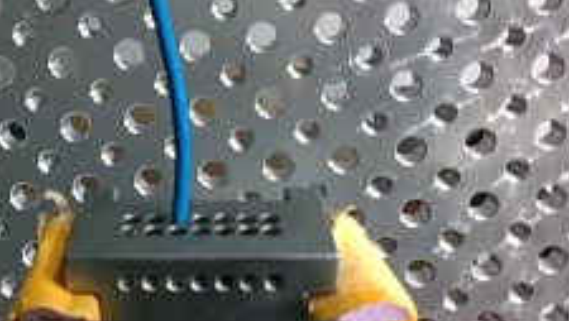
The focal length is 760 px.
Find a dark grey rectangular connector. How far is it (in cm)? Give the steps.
Location: (233, 266)
Edges: (67, 255), (335, 255)
Apparent span = 335 − 67 = 268 px
Real span ≈ 4.1 cm
Depth = focal length × real span / apparent span = 760 × 4.1 / 268 = 11.6 cm
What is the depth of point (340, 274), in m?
0.116
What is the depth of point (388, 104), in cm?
22.7
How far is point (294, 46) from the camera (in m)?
0.224
